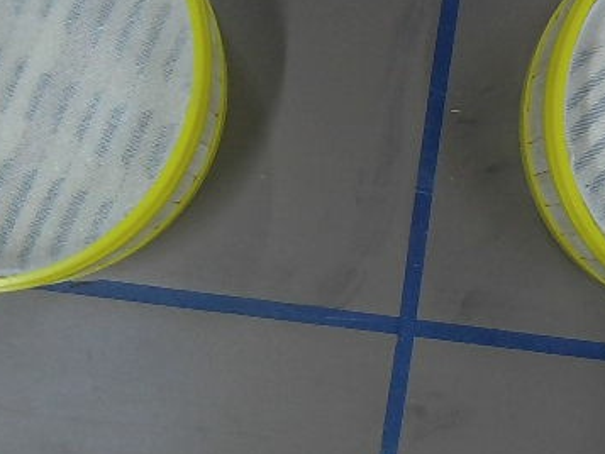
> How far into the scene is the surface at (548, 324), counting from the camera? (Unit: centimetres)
About 43.1 cm
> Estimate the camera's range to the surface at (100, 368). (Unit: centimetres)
About 44.7 cm
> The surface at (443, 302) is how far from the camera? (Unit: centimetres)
About 43.4 cm
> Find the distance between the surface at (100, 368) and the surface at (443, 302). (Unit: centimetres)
About 19.4 cm
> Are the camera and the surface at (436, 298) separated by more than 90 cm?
No
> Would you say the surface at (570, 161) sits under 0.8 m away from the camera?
Yes
